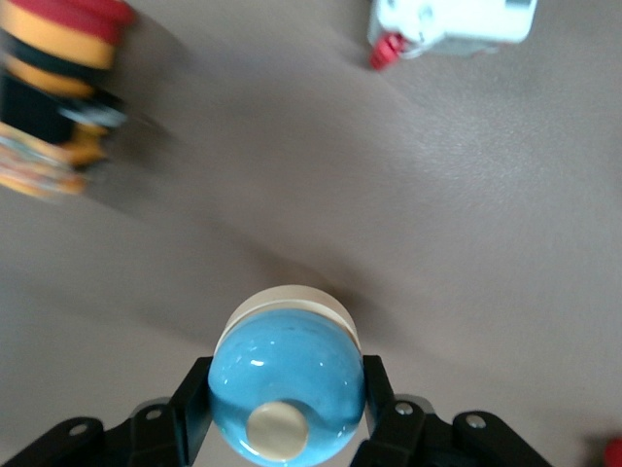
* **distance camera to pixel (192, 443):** 12.2 centimeters.
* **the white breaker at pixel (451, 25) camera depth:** 11.0 centimeters.
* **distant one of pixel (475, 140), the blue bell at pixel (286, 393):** Pixel (475, 140).
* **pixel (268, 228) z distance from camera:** 16.7 centimeters.
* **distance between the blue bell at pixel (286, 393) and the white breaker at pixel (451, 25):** 12.3 centimeters.
